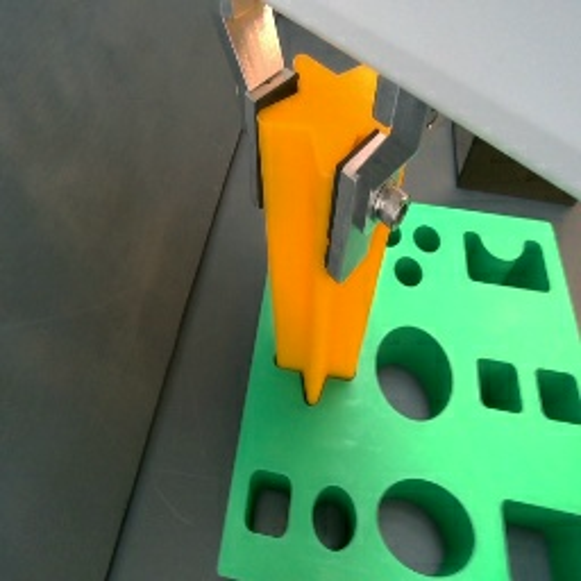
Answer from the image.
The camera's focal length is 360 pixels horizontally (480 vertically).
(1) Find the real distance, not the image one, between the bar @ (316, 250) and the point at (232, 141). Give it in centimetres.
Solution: 30.4
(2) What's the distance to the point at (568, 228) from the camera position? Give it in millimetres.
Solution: 355
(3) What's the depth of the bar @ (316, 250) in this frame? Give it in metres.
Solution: 0.142
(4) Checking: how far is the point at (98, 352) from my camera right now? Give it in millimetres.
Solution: 257
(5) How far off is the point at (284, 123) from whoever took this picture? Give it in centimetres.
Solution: 12.0
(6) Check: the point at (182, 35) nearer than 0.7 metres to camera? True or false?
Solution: true
